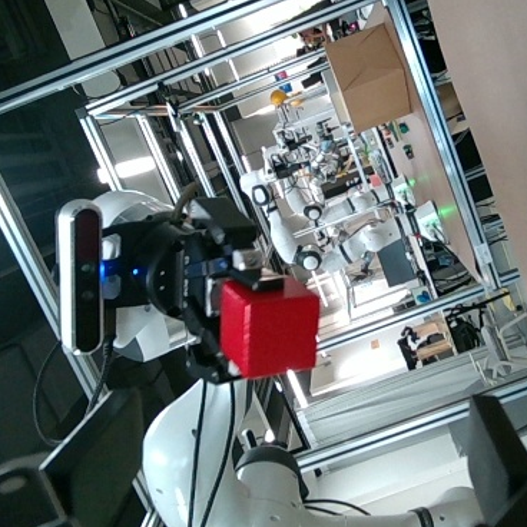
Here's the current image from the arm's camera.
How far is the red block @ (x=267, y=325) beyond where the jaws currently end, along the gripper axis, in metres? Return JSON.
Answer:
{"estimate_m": 0.222}
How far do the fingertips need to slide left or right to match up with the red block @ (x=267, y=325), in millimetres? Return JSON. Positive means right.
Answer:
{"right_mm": -43}
